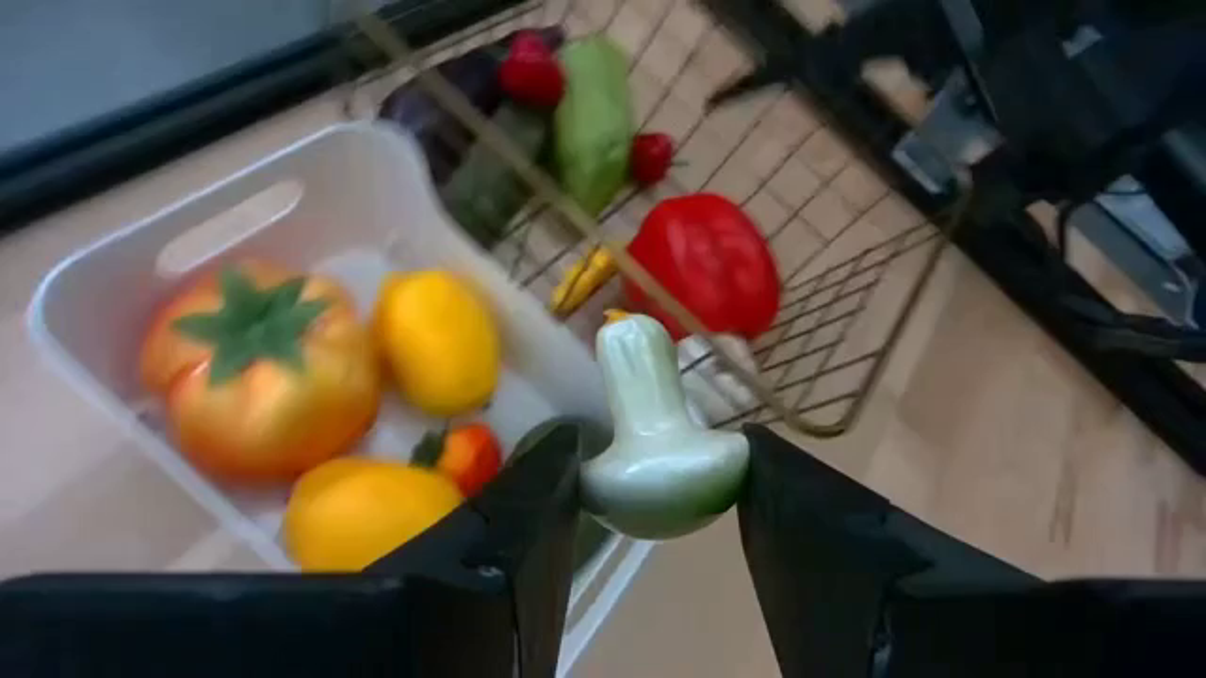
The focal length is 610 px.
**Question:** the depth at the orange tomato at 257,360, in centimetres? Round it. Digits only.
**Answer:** 20

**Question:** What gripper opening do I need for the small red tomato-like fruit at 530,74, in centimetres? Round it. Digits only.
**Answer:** 3

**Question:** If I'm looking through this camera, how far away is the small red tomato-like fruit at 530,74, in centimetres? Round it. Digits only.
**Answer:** 33

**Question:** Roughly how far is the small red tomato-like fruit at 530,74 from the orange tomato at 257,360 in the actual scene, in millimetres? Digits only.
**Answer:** 214

